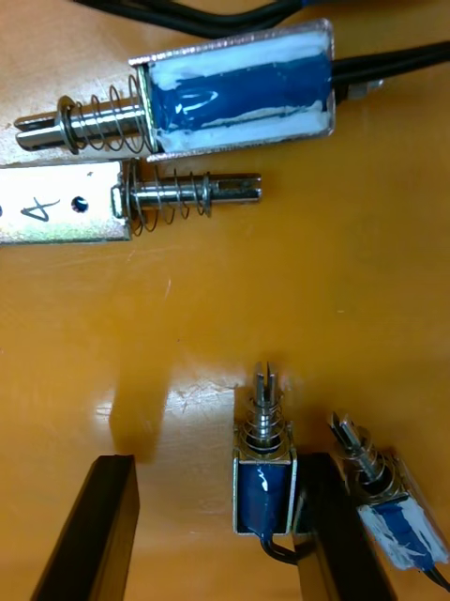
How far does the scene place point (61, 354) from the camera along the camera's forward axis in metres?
0.092

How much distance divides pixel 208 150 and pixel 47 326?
5.9 centimetres

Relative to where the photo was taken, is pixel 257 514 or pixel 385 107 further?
pixel 257 514

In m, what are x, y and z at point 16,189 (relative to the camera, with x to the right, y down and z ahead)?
(-0.033, -0.017, 0.061)

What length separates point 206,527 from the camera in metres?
0.117

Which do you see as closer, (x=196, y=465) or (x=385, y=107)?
(x=385, y=107)

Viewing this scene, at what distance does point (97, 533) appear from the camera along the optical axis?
0.079 meters

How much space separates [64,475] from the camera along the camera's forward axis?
0.111 meters

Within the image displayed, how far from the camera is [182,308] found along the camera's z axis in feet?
0.278

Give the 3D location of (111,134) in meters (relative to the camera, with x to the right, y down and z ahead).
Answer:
(-0.018, -0.027, 0.064)

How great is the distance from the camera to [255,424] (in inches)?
3.46

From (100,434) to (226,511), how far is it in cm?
4.7

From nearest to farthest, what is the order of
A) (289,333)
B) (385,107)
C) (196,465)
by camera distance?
(385,107)
(289,333)
(196,465)

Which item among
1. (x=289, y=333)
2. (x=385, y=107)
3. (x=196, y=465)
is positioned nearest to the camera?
(x=385, y=107)

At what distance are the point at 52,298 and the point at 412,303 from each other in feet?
0.268

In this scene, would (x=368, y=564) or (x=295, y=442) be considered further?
(x=295, y=442)

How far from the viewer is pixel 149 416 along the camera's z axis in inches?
3.90

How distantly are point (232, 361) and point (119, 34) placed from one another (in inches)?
2.76

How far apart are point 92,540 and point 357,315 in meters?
0.075

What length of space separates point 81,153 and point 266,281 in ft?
0.148

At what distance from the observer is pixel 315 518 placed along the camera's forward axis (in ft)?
0.265

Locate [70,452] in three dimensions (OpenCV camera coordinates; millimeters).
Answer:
(-42, 47, 107)

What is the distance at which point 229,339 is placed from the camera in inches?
3.44
